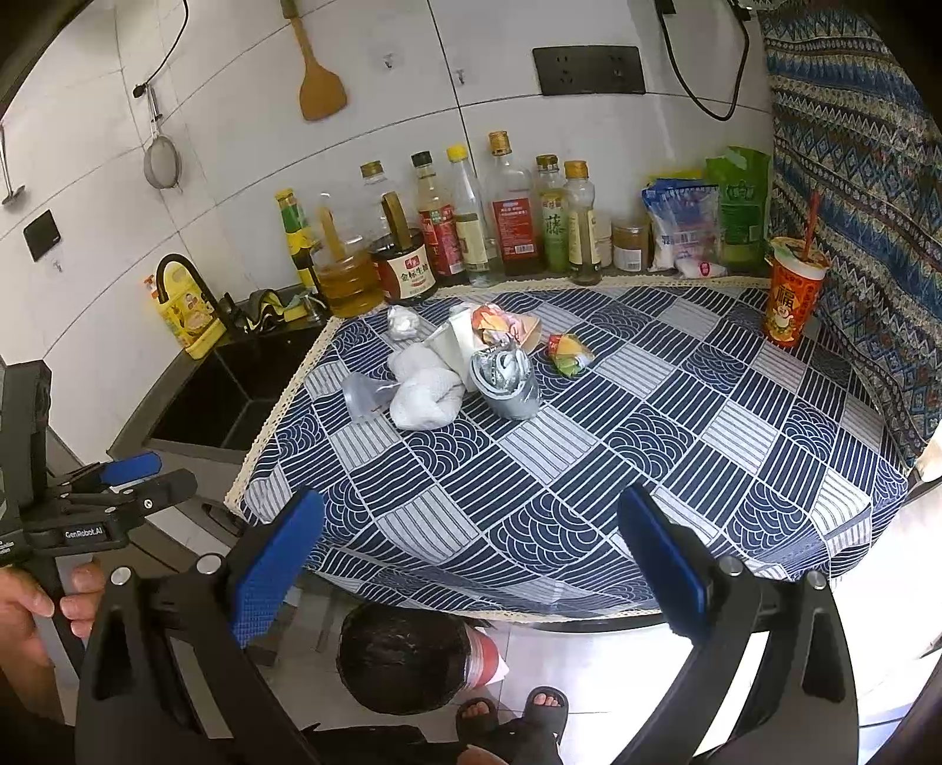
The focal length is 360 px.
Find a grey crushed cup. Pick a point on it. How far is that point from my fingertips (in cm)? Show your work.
Where the fingertips would meet: pixel (469, 490), depth ~ 12.9 cm
Grey crushed cup: pixel (505, 383), depth ~ 32.4 cm
Ahead = object depth - fingertip depth = 32.4 - 12.9 = 19.5 cm
Right of the fingertips ~ 3.4 cm
Down from the fingertips ~ -4.3 cm
Distance = sqrt(ahead**2 + right**2 + down**2) = sqrt(19.5**2 + 3.4**2 + (-4.3)**2) = 20.3 cm
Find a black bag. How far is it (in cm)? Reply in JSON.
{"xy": [401, 659], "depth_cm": 56.9}
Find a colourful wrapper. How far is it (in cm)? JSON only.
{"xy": [569, 351], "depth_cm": 41.4}
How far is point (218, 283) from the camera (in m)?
0.79
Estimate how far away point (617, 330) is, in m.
0.46
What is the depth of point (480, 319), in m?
0.39
